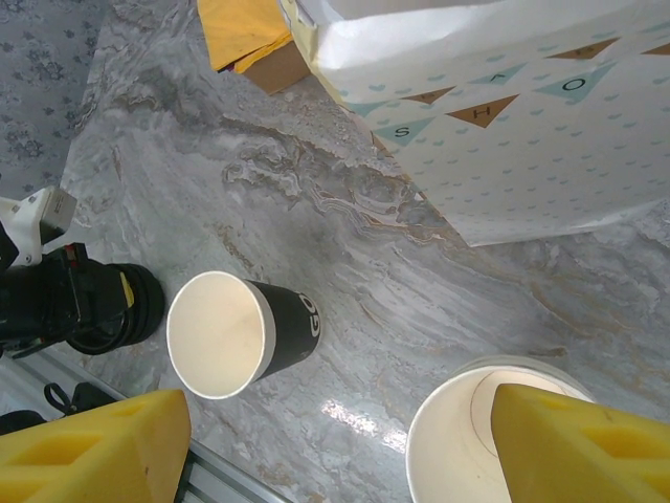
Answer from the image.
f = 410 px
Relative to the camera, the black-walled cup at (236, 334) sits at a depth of 35 cm.
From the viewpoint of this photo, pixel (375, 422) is 34 cm away.
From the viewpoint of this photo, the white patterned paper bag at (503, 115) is 11 cm away.
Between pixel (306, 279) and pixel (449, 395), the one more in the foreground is pixel (449, 395).
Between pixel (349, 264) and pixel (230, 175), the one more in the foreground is pixel (349, 264).
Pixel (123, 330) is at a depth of 40 cm.
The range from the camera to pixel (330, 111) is 39 cm.
